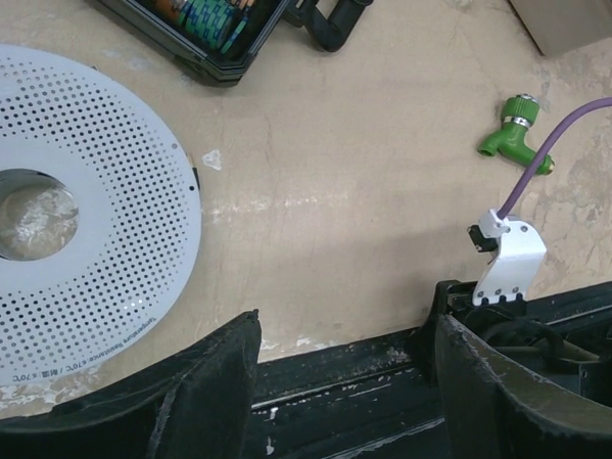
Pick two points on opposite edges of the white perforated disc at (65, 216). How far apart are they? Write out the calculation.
Real size: about 19.2 cm
Opposite edges: (65, 58), (65, 373)
Size in the image = 373 - 58 = 315 px
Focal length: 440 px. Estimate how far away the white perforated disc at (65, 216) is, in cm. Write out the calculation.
Distance from the camera = focal length * real size / size in the image = 440 * 19.2 / 315 = 26.8 cm
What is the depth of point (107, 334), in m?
0.275
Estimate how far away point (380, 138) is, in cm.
44.7
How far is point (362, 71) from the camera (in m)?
0.439
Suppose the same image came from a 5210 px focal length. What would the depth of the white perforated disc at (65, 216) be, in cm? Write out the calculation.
Distance from the camera = focal length * real size / size in the image = 5210 * 19.2 / 315 = 317.6 cm
